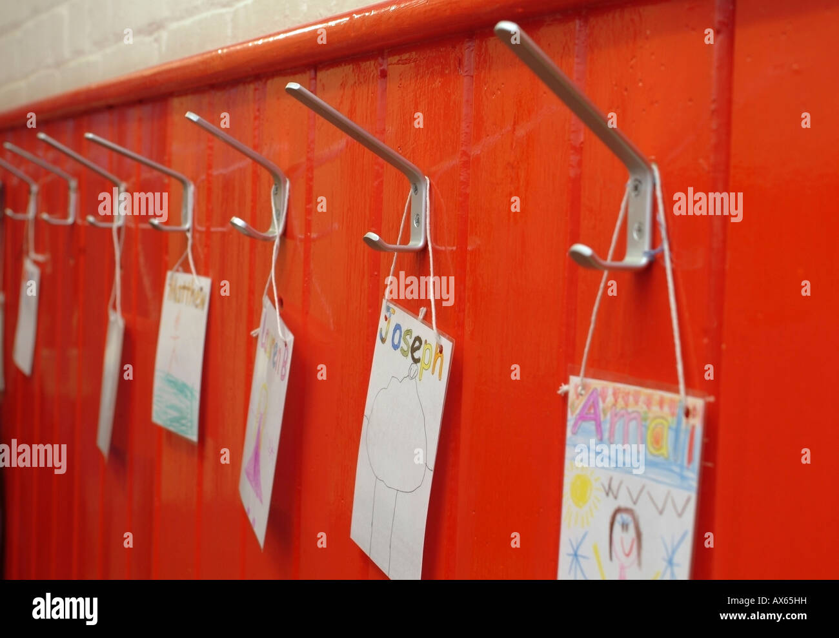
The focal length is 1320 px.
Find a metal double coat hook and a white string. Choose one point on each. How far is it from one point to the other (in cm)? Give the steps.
Metal double coat hook: pixel (609, 139), depth ~ 67.7 cm
White string: pixel (668, 291), depth ~ 68.9 cm
Gap across the image ~ 8.4 cm
Depth gap = 68.9 - 67.7 = 1.2 cm
Total distance = sqrt(gap across the image**2 + depth gap**2) = sqrt(8.4**2 + 1.2**2) = 8.5 cm
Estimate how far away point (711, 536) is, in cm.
67.8
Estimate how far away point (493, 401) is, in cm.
80.5
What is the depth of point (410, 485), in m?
0.833
